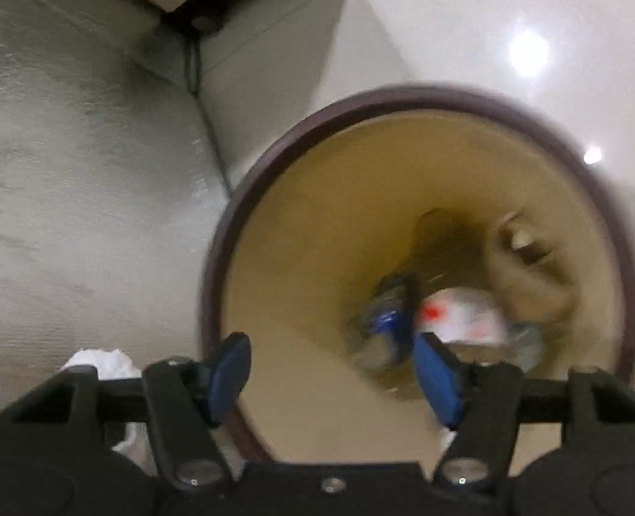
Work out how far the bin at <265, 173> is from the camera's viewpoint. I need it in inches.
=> Looks like 10.6 in.
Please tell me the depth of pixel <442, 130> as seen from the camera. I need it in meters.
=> Maybe 0.251 m.
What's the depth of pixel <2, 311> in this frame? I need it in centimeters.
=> It's 25.5 cm away.
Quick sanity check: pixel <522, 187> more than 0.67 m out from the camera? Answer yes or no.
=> no
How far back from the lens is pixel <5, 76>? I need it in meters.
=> Estimated at 0.321 m.
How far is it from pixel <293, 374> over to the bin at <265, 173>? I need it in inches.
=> Around 5.7 in, point to point.
